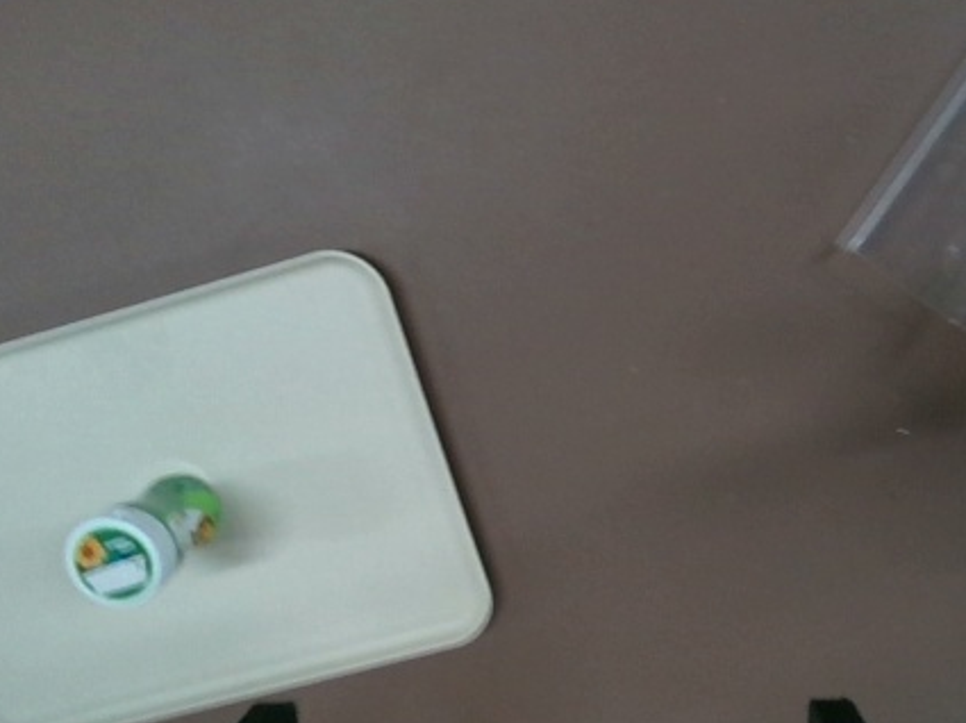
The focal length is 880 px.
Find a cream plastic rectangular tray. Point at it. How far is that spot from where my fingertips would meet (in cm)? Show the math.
Where the fingertips would meet: pixel (558, 707), depth ≈ 15.5 cm
Cream plastic rectangular tray: pixel (271, 383), depth ≈ 54.9 cm
Ahead = object depth - fingertip depth = 54.9 - 15.5 = 39.4 cm
Right of the fingertips ≈ -20.5 cm
Down from the fingertips ≈ -6.8 cm
Total distance = √(ahead² + right² + down²) = √(39.4² + (-20.5)² + (-6.8)²) = 44.9 cm
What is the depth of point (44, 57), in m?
0.51
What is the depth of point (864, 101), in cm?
50.7
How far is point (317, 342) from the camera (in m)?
0.54
